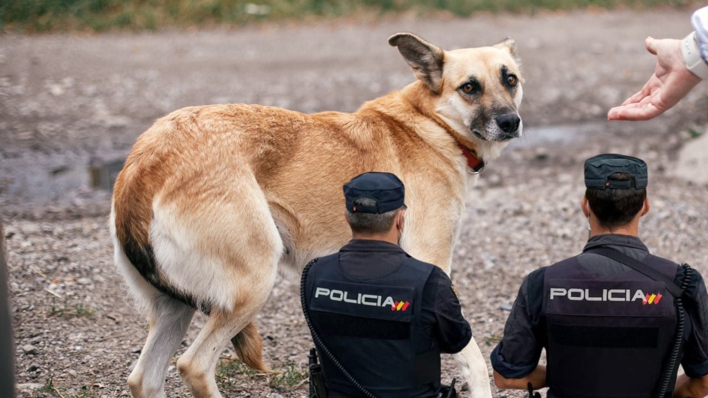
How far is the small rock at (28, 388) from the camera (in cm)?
893.0
